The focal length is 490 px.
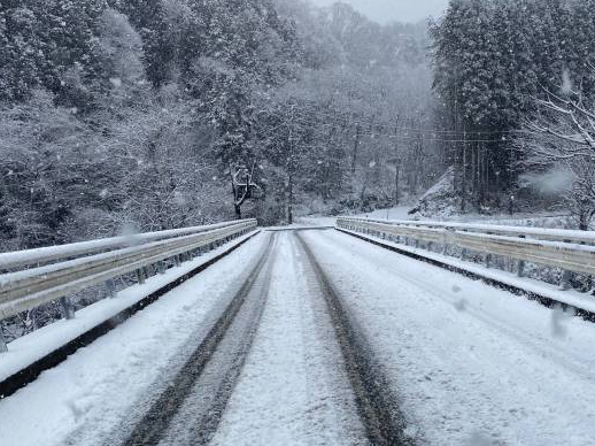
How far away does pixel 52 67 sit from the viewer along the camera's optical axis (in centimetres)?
4382

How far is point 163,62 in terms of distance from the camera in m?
67.8

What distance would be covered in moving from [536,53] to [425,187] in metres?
30.2

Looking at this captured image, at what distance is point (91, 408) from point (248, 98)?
54.4 metres

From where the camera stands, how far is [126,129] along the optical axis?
32.3 m

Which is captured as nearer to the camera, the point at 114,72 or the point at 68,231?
the point at 68,231

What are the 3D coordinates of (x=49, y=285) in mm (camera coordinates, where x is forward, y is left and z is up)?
(5249, 2581, -655)

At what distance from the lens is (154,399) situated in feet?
11.8

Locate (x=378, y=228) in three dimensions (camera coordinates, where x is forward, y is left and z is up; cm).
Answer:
(2123, -351, -22)

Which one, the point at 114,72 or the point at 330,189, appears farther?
the point at 330,189

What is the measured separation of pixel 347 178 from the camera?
7552 cm

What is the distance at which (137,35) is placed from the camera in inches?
2426

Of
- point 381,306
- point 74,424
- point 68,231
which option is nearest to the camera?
point 74,424

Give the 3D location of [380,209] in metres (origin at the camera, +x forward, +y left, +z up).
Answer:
(67.73, -11.51, 1.82)

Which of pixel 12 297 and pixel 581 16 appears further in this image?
pixel 581 16

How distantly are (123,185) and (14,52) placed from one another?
62.8ft

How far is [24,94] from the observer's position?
122 feet

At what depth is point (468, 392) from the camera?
346 centimetres

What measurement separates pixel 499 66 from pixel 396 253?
41.6m

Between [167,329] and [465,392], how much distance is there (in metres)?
3.53

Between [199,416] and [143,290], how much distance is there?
5.14m

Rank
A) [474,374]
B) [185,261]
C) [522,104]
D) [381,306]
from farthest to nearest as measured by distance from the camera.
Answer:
[522,104] → [185,261] → [381,306] → [474,374]

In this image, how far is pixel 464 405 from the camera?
3.24 meters
